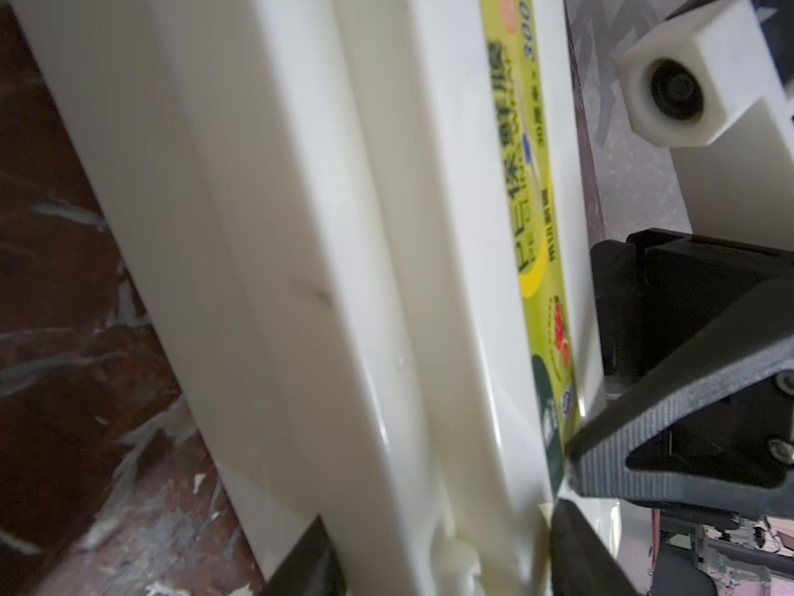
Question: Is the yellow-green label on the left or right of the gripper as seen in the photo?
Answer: right

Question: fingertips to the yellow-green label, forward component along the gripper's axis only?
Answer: 27 millimeters

